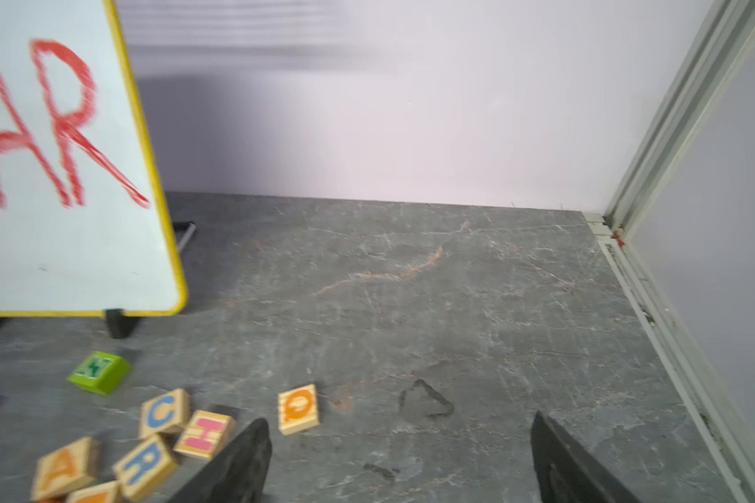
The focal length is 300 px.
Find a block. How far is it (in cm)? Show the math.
Location: (64, 467)
Endpoints: (56, 450), (75, 490)
Size in the image = sqrt((75 - 56)^2 + (490 - 450)^2) = 44 px
Real size ≈ 3.4 cm
Distance = focal length * real size / size in the image = 300 * 3.4 / 44 = 23.2 cm
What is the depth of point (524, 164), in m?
0.455
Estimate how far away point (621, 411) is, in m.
0.268
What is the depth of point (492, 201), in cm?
49.2
